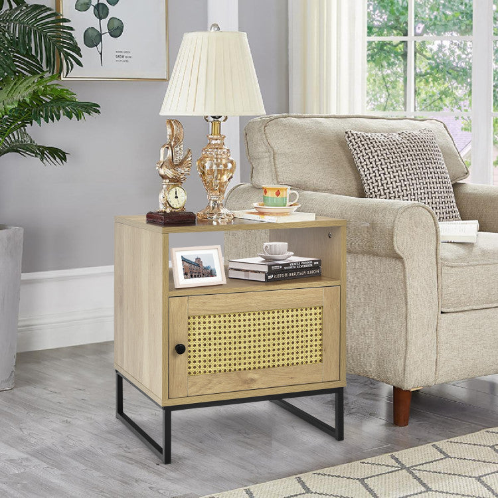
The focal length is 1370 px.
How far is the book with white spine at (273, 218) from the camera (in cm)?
379.2
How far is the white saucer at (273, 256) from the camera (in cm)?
384.3
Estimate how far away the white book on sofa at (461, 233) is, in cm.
424.7
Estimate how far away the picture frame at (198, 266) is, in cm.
358.2
